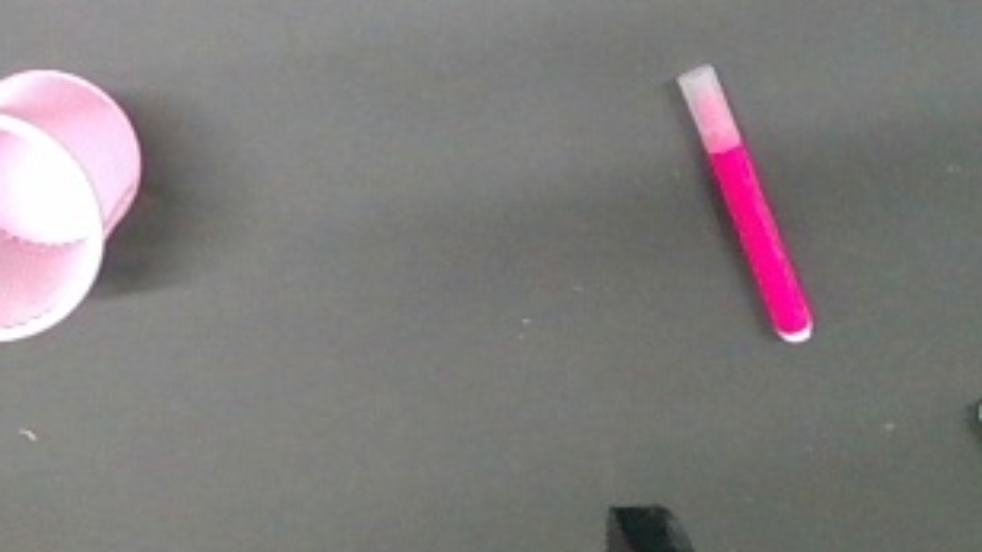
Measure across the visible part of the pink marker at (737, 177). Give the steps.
Real size ≈ 12.7 cm
Edge pixels: (696, 72), (800, 339)
Size in pixels = sqrt((800 - 696)^2 + (339 - 72)^2) = 287 px
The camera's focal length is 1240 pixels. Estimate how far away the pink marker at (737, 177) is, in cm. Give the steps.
Distance from the camera = focal length * real size / size in pixels = 1240 * 12.7 / 287 = 54.9 cm
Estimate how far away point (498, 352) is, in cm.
56.1
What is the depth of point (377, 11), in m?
0.526
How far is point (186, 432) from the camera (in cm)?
57.8
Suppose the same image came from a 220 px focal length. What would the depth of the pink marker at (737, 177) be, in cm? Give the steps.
Distance from the camera = focal length * real size / size in pixels = 220 * 12.7 / 287 = 9.7 cm
